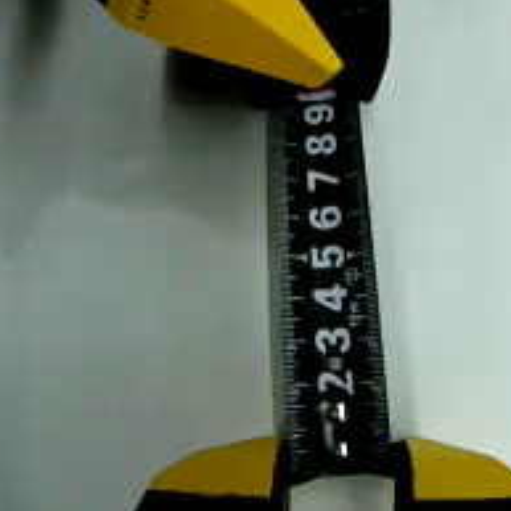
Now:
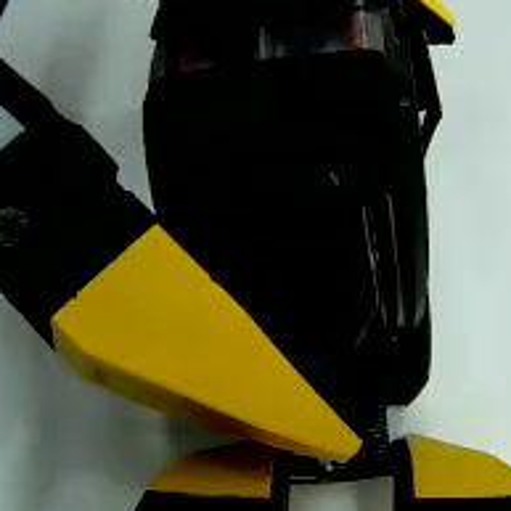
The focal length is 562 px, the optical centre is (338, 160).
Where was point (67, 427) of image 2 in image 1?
[65, 152]
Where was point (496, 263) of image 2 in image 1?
[450, 3]
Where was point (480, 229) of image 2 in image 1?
out of view
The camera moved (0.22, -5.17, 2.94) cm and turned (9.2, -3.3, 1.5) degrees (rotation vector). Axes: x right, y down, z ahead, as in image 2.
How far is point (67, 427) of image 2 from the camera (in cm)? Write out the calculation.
Match in image 1: (65, 152)
Lens distortion: too large to triangulate
Estimated depth ≈ 13.6 cm
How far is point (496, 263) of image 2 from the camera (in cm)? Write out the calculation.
Match in image 1: (450, 3)
Lens distortion: too large to triangulate
Estimated depth ≈ 14.8 cm
